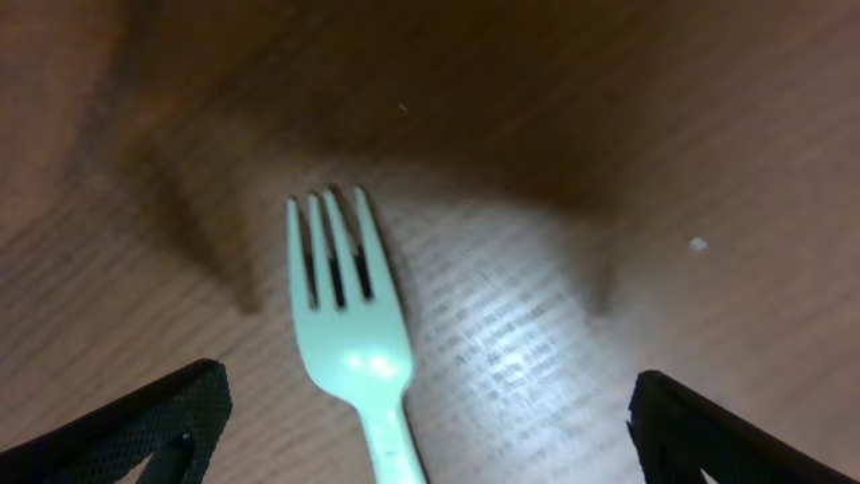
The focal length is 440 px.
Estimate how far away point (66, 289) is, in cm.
10.9
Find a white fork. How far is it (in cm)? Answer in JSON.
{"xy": [351, 335], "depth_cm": 10.0}
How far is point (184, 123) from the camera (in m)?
0.09
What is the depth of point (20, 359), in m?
0.12
